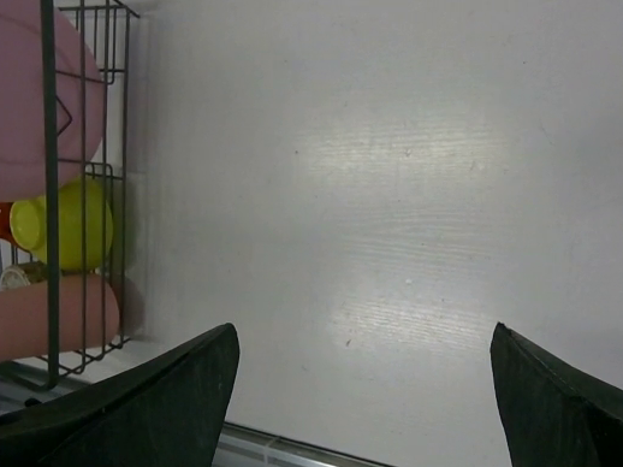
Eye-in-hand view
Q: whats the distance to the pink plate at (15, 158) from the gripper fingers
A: about 43.7 centimetres
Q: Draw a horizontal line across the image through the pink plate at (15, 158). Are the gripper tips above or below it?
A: below
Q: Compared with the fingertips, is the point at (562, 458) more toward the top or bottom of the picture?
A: bottom
